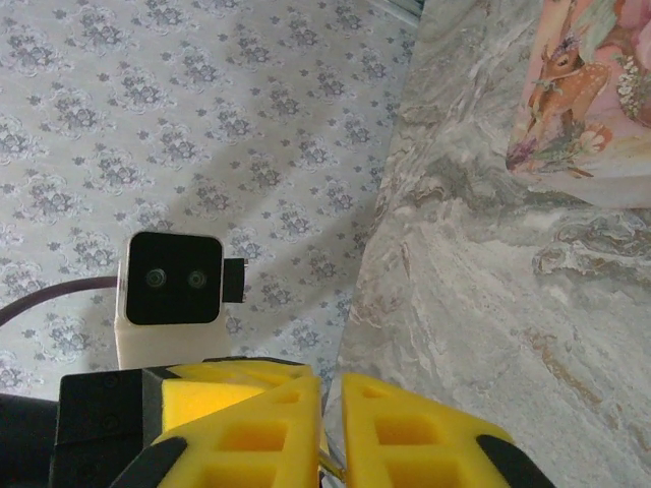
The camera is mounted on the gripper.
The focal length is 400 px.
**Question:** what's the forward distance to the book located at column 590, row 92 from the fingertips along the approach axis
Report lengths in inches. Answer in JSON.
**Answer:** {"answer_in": 6.2}

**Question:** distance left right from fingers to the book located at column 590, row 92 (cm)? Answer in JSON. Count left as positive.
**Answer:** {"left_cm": -14.1}

